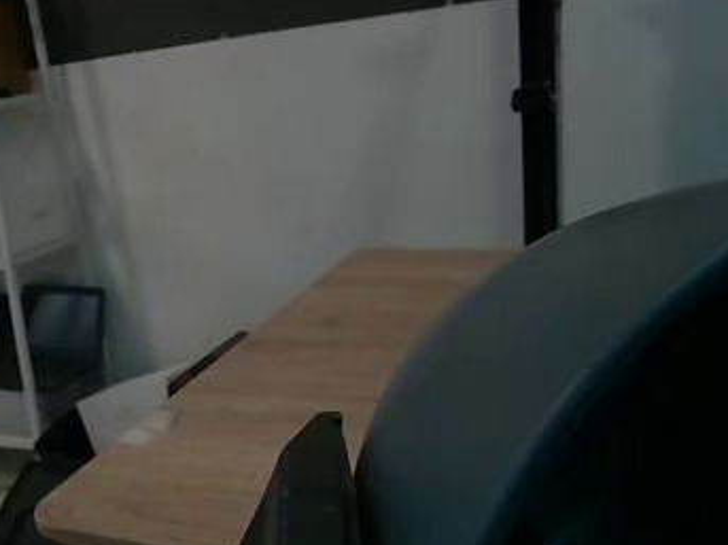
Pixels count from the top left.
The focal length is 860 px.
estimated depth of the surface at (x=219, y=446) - 60.2 cm
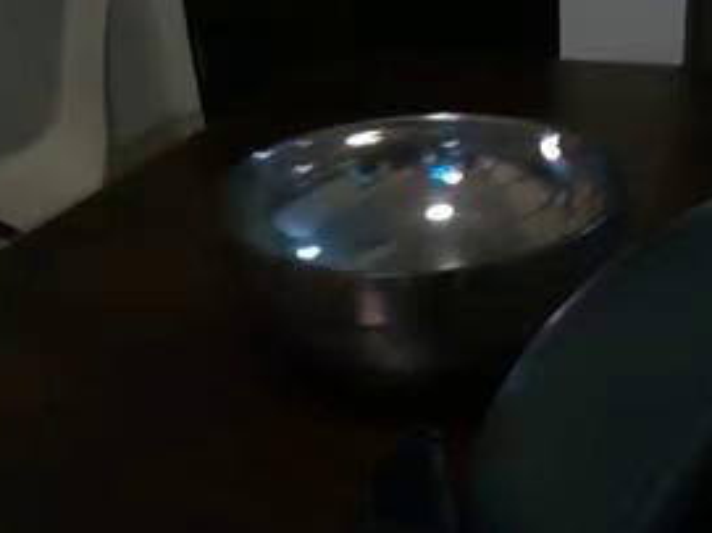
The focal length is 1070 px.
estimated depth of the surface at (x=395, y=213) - 45.5 cm
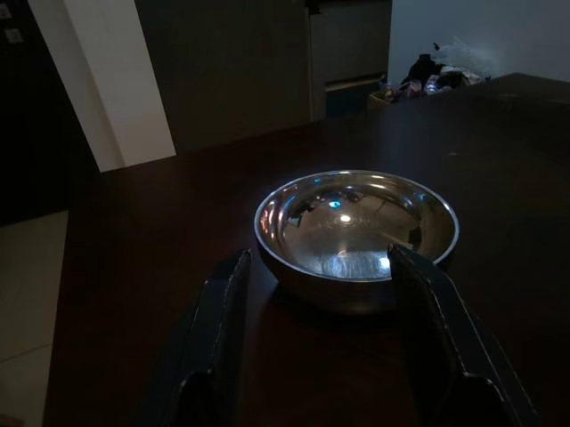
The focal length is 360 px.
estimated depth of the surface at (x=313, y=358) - 25.1 cm
